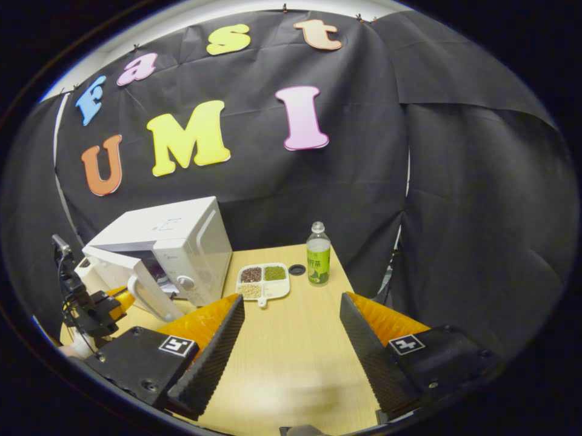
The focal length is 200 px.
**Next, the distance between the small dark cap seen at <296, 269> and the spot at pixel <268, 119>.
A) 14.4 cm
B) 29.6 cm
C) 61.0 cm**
C)

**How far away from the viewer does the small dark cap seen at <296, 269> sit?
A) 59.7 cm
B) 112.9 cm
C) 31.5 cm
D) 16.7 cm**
A)

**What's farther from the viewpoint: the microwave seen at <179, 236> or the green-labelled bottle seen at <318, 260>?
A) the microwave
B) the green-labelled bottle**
B)

